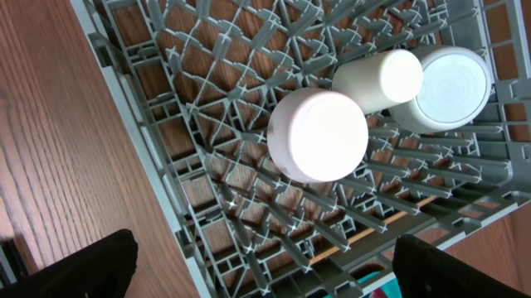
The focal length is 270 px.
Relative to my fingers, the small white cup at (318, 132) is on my right.
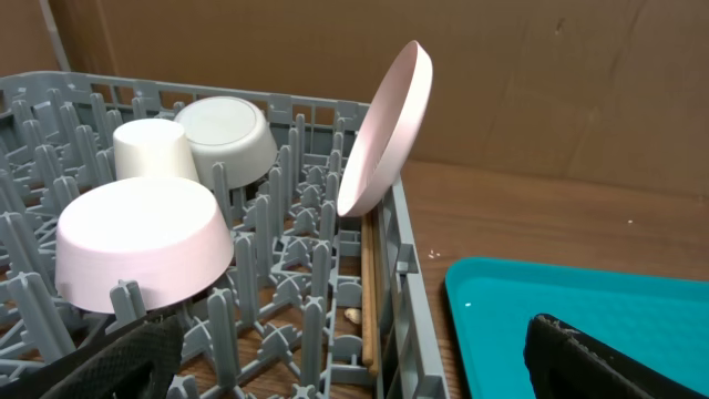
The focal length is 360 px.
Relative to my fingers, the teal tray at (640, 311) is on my right.
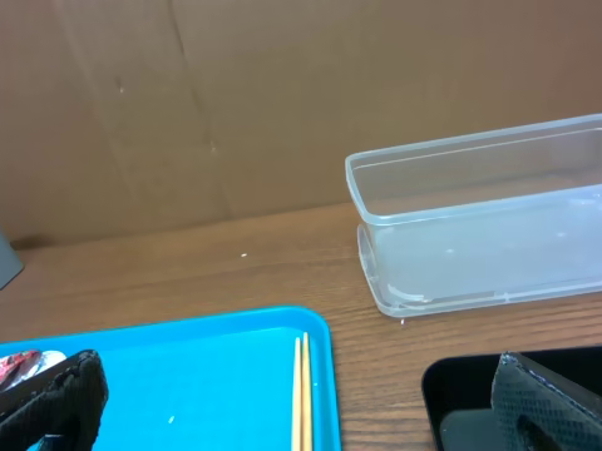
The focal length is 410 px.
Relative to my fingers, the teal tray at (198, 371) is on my left.
